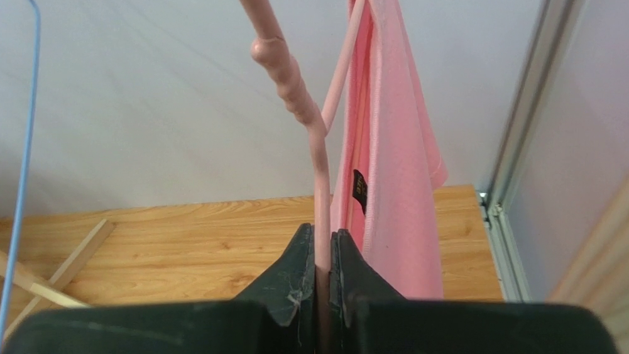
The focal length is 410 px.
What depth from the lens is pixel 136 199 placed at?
0.701 m

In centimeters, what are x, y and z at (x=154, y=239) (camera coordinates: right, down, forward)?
(-26.3, 10.4, 66.9)

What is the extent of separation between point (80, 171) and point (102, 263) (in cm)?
14.9

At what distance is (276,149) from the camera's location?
59.6cm

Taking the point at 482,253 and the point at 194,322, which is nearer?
the point at 194,322

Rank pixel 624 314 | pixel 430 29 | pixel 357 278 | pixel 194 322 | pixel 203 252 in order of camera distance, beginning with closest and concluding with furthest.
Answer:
pixel 194 322 < pixel 357 278 < pixel 624 314 < pixel 430 29 < pixel 203 252

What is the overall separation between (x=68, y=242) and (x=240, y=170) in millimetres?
331

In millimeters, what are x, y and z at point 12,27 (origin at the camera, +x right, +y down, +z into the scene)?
(-333, -164, 462)

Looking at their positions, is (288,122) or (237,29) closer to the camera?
(237,29)

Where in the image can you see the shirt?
(394,155)

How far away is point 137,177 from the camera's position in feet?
2.151

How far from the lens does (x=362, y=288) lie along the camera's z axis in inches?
3.51

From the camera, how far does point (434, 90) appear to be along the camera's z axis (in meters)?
0.506

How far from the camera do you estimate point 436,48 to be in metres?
0.461

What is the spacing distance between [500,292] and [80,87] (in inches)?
23.81

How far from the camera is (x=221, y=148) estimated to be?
597mm

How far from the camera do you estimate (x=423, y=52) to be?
0.466m

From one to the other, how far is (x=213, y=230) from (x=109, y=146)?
198mm
